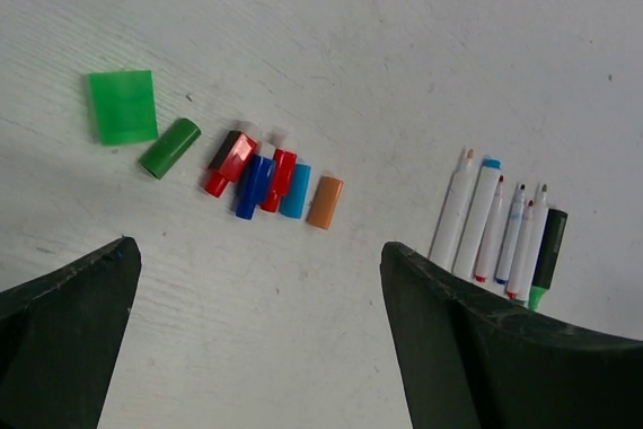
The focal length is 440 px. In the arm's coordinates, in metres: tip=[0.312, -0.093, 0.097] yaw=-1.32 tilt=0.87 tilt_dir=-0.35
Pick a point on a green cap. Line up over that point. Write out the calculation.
Green cap: at (177, 139)
Spot straight below the gripper: (169, 206)
Error right in the picture ~ 0.002 m
Error up in the picture ~ 0.032 m
Picture right, in the arm's axes = (cos(yaw), sin(yaw)) = (cos(-1.32), sin(-1.32)) = (0.248, -0.969)
Picture up, in the arm's axes = (-sin(yaw), cos(yaw)) = (0.969, 0.248)
Move = error right * picture right + error up * picture up = 0.002 * (0.248, -0.969) + 0.032 * (0.969, 0.248) = (0.032, 0.006) m
Target = tip + move = (0.312, -0.093) + (0.032, 0.006) = (0.344, -0.087) m
Length of the move = sqrt(0.032**2 + 0.006**2) = 0.033 m
Lined up to begin with (within 0.02 m)? 0.033 >= 0.02, so no
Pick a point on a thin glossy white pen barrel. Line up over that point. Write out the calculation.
Thin glossy white pen barrel: at (519, 201)
Spot straight below the gripper: (169, 206)
Error right in the picture ~ 0.300 m
Error up in the picture ~ -0.029 m
Picture right, in the arm's axes = (cos(yaw), sin(yaw)) = (cos(-1.32), sin(-1.32)) = (0.248, -0.969)
Picture up, in the arm's axes = (-sin(yaw), cos(yaw)) = (0.969, 0.248)
Move = error right * picture right + error up * picture up = 0.300 * (0.248, -0.969) + (-0.029) * (0.969, 0.248) = (0.046, -0.298) m
Target = tip + move = (0.312, -0.093) + (0.046, -0.298) = (0.358, -0.391) m
Length of the move = sqrt(0.046**2 + (-0.298)**2) = 0.302 m
Lined up to begin with (within 0.02 m)? 0.302 >= 0.02, so no
